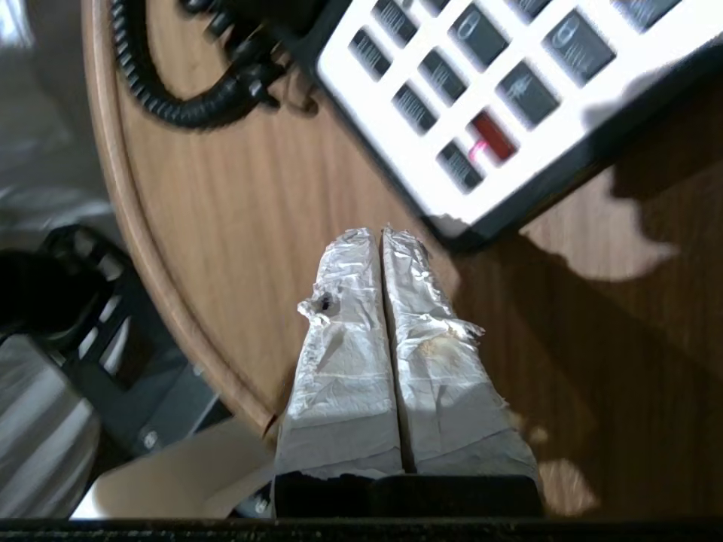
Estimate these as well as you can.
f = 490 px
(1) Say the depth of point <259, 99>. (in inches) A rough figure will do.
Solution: 7 inches.
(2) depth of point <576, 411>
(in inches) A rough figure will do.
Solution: 7 inches.
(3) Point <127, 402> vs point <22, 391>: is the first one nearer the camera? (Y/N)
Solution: Y.
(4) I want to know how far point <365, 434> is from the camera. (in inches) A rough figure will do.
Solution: 3 inches.
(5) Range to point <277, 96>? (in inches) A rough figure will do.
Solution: 8 inches.
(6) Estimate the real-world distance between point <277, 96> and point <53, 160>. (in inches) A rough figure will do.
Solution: 17 inches.
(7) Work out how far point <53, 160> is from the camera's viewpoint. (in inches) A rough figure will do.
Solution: 20 inches.
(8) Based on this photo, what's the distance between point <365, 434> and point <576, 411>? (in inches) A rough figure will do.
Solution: 5 inches.
